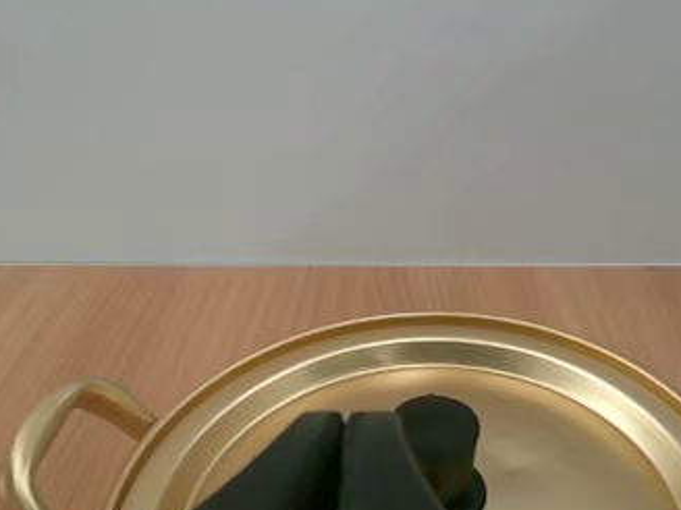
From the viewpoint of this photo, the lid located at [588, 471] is 22.4 centimeters away.
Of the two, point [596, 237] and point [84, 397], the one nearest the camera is point [84, 397].
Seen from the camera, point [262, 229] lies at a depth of 44.2 centimeters.
